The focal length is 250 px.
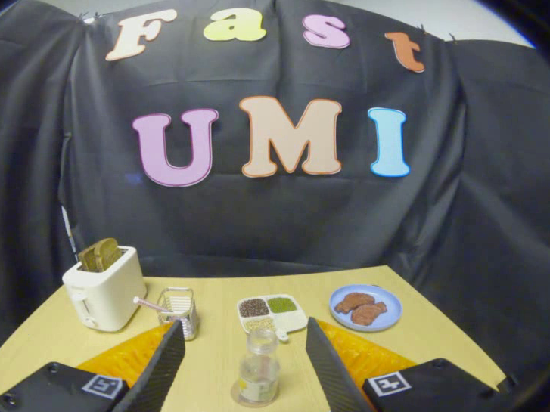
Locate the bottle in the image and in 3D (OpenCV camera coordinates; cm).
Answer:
(258, 366), at (-1.7, 24.4, 26.5)

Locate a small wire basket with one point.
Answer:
(178, 310)

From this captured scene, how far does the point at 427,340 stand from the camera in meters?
0.411

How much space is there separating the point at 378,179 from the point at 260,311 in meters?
0.702

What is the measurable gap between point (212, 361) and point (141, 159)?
75.2cm

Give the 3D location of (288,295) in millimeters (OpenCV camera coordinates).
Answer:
(41, 277, 635)

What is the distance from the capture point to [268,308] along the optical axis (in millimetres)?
550

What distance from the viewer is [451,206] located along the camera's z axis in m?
0.955

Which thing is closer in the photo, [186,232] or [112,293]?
[112,293]

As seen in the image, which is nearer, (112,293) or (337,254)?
(112,293)

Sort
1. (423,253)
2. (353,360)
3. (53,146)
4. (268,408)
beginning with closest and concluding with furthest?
1. (353,360)
2. (268,408)
3. (53,146)
4. (423,253)

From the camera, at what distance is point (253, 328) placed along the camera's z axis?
1.569 ft

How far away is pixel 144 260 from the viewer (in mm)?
821

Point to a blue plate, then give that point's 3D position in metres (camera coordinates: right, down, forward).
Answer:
(365,308), at (0.235, 0.286, 0.545)

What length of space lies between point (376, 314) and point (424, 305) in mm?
181

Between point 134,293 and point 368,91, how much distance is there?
3.665ft

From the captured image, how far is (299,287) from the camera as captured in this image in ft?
2.218

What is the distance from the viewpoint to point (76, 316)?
0.424 meters

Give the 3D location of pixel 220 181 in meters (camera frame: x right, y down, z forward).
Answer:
(-0.182, -0.096, 0.819)

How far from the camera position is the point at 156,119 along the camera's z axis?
75.0 centimetres

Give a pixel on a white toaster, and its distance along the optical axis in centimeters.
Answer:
(104, 291), 38.4 centimeters
